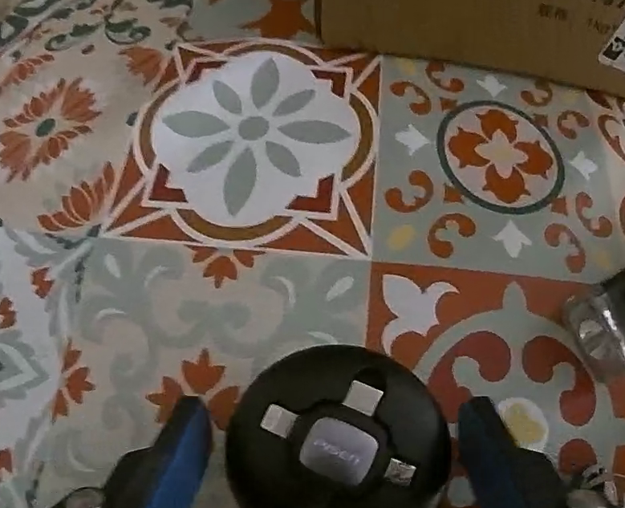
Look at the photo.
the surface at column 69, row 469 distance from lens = 124 mm
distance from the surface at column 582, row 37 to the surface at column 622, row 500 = 168 mm
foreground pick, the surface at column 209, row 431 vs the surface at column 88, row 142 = the surface at column 209, row 431
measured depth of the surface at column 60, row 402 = 134 mm
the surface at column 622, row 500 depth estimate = 115 mm
